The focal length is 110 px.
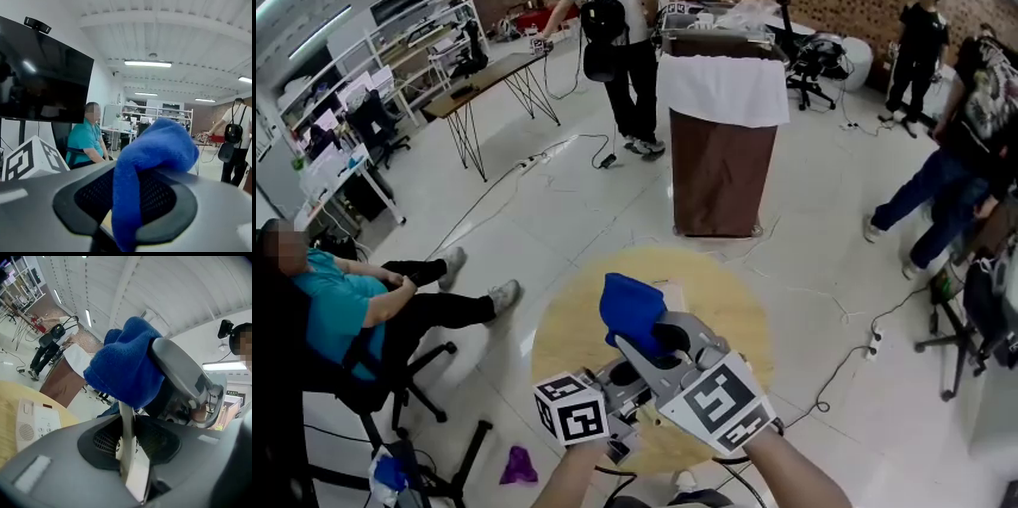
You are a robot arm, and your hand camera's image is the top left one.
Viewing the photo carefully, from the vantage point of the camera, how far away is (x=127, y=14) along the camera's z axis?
1280 millimetres

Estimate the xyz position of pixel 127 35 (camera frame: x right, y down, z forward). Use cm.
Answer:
(4.1, -199.6, 193.0)

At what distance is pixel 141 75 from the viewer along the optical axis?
4.136m

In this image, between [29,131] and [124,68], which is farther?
[124,68]

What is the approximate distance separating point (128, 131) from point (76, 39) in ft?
8.064

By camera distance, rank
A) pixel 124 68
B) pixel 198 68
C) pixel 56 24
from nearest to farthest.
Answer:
pixel 56 24, pixel 198 68, pixel 124 68

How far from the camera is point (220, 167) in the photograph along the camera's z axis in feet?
8.024

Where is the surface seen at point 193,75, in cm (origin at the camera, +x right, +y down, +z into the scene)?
(244.5, -173.9, 328.5)

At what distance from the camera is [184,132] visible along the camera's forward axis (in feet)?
0.339

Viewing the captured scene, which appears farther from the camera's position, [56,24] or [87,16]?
[87,16]

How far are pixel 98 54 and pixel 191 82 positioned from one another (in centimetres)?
371.4

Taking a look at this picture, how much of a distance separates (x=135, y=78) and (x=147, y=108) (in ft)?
4.769

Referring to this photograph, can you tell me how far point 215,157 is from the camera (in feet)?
10.849

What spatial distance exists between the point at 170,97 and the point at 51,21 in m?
4.722

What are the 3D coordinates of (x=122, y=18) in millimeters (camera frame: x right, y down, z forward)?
(-73, -1825, 1330)

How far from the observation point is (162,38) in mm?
1857

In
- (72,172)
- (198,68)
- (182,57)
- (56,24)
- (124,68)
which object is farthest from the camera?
(124,68)

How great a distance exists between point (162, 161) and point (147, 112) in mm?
4814

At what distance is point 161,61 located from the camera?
2208mm

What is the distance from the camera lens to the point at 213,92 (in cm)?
387.5

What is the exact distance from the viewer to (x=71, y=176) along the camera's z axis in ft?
0.230

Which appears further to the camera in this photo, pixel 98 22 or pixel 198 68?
pixel 198 68

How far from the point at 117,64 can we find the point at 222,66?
3322mm
